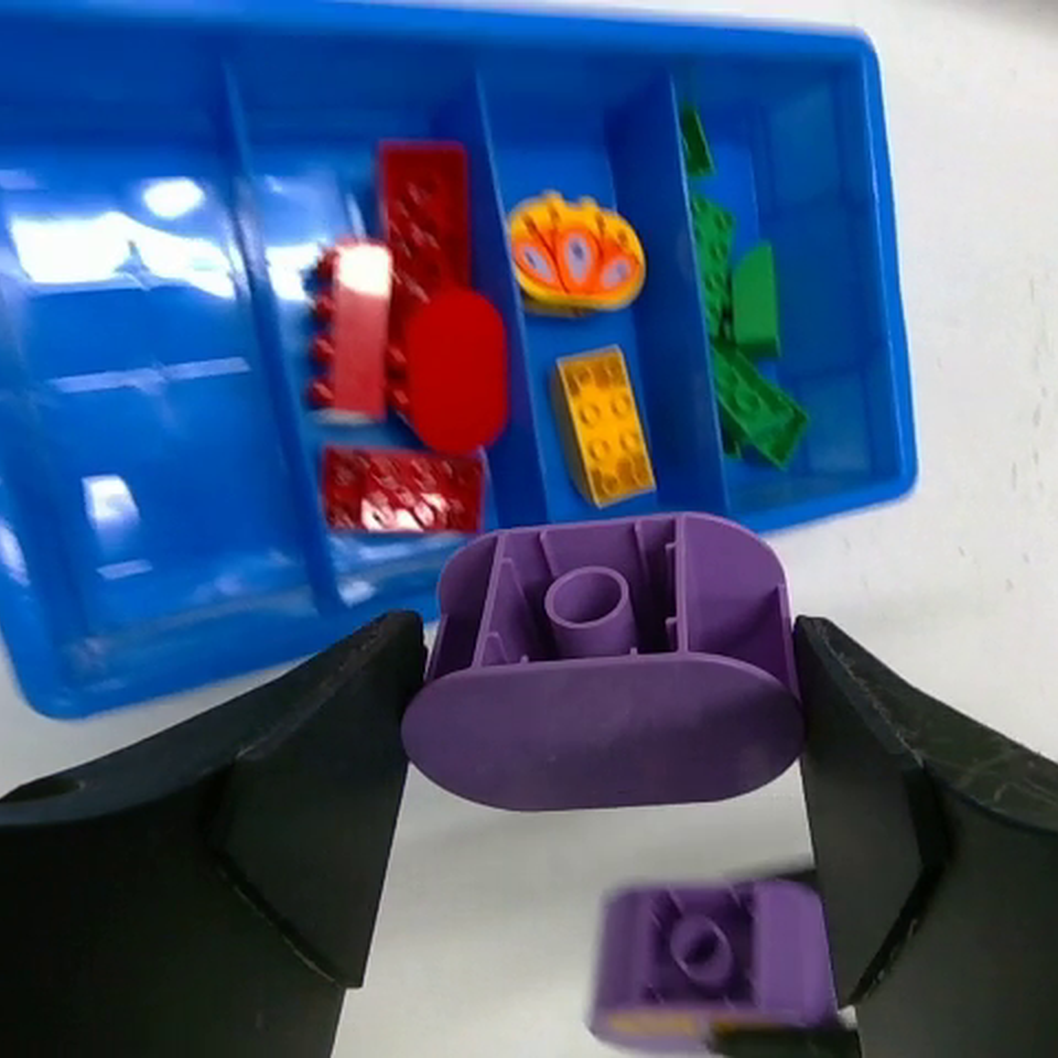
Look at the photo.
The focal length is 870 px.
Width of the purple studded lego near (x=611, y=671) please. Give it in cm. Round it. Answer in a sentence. Edge to edge, the purple studded lego near (x=611, y=671) spans 6 centimetres.
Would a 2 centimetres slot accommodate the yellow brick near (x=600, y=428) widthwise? no
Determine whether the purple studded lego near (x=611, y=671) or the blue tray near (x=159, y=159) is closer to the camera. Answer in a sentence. Looking at the purple studded lego near (x=611, y=671) and the blue tray near (x=159, y=159), the camera sits closer to the purple studded lego.
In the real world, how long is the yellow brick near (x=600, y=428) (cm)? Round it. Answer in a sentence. From one end to the other, the yellow brick near (x=600, y=428) is roughly 7 centimetres.
